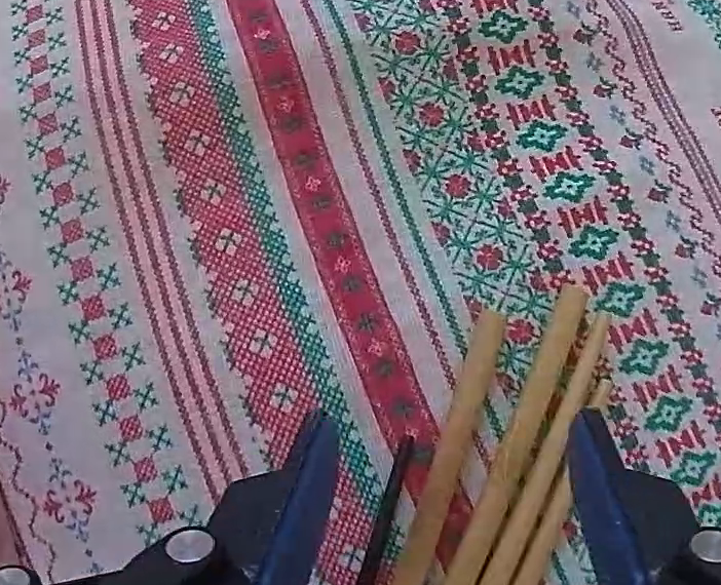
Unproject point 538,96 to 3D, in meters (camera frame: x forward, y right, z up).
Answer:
(0.180, 0.053, 0.059)

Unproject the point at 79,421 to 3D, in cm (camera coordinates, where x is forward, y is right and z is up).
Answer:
(15.5, -7.6, -3.4)

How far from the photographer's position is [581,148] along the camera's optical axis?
0.178 meters

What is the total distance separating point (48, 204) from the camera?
16.4 cm

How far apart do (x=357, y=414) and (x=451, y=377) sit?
26 millimetres

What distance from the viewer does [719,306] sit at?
0.551ft

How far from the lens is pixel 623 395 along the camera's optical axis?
0.530 feet

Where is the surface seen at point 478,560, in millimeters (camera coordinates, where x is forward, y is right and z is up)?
(146, 27, -67)

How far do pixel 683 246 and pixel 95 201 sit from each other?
6.74 inches

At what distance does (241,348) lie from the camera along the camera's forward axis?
160 mm

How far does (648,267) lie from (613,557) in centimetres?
11.2

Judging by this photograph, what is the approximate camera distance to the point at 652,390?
162mm

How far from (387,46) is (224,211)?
0.065 metres

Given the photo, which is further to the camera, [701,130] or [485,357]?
[701,130]

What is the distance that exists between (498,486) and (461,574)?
24 mm

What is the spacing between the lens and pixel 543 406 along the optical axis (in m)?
0.153

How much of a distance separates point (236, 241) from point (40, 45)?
3.69 inches

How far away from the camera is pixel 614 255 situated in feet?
0.559

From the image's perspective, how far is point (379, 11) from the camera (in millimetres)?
173
